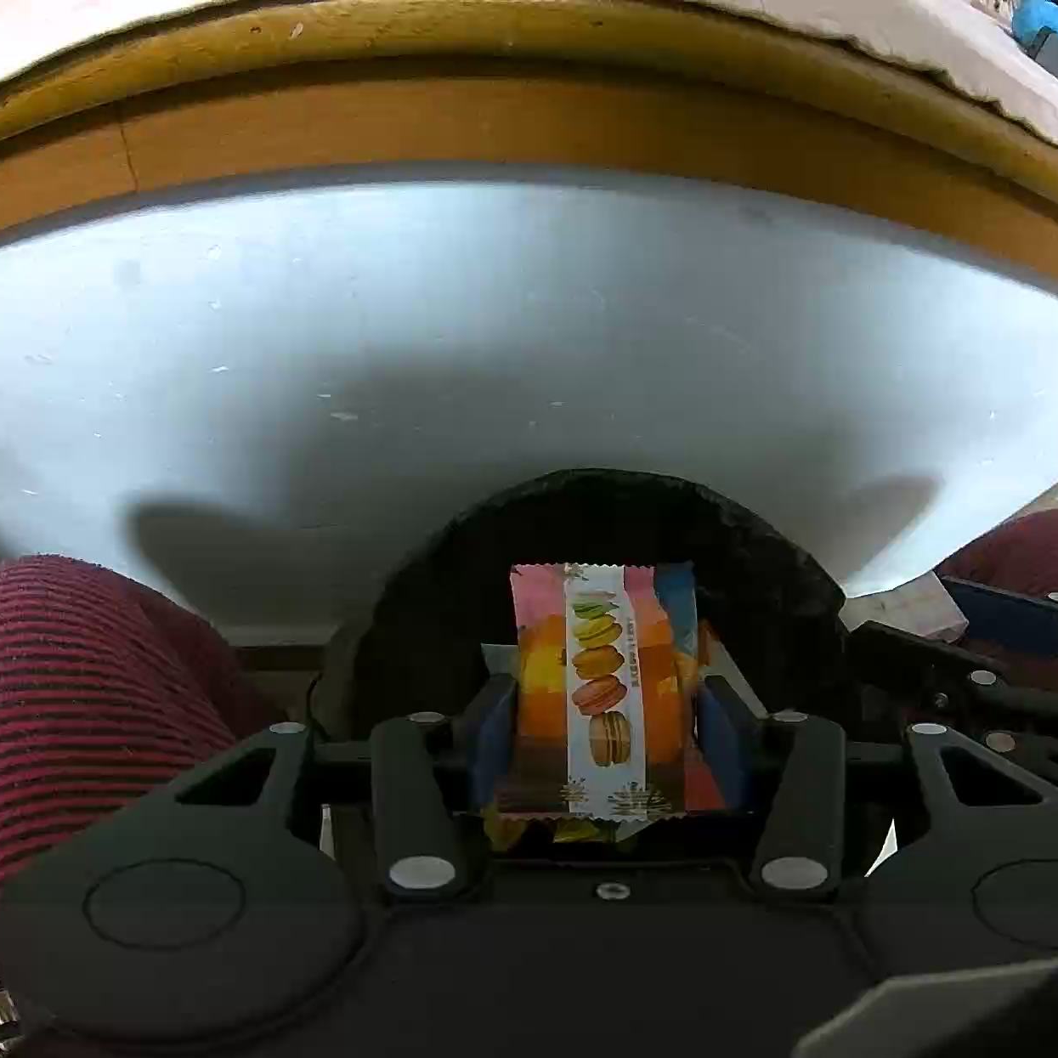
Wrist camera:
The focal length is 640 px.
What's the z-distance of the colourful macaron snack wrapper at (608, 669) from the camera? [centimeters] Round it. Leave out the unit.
14
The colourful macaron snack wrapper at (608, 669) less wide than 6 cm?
yes
